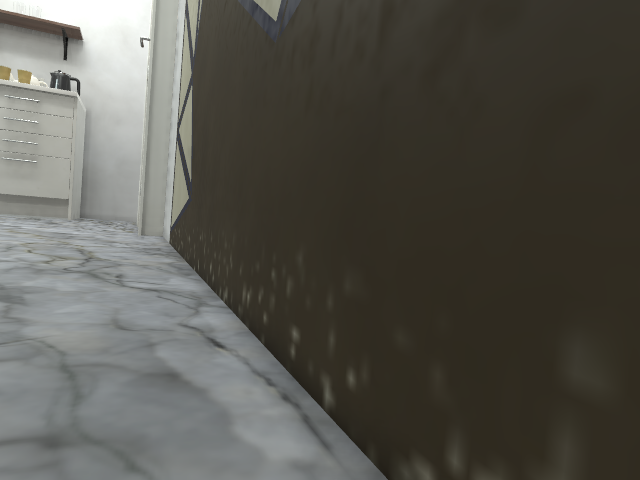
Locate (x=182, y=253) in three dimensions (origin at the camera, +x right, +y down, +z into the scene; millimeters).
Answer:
(-441, 43, 1384)

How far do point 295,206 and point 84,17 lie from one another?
4.080 meters

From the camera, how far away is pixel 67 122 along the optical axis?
307.6 centimetres

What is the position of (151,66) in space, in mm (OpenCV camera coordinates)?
(-842, -867, 2157)

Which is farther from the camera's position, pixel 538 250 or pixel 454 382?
pixel 454 382

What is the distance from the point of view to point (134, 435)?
0.295 meters

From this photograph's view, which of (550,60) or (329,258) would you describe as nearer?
(550,60)

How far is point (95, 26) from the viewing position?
3.601 meters

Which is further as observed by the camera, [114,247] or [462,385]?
[114,247]

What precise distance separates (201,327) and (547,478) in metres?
0.480

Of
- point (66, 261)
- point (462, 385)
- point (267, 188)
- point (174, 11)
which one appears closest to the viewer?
point (462, 385)

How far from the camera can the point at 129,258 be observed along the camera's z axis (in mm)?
1245

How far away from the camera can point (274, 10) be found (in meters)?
0.563

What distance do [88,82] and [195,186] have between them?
313.0 cm

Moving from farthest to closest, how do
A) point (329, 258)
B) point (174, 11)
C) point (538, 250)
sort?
point (174, 11) > point (329, 258) > point (538, 250)

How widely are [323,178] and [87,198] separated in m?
3.851

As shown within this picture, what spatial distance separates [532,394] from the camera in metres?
0.178

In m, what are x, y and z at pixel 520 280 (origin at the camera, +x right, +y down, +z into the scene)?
(0.087, 0.018, 0.187)

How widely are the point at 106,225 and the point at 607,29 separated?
10.205 ft

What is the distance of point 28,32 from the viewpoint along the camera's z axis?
3423 mm

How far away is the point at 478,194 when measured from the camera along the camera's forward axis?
0.212m

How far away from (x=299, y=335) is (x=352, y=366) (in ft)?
0.358

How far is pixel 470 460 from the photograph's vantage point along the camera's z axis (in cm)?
20.7
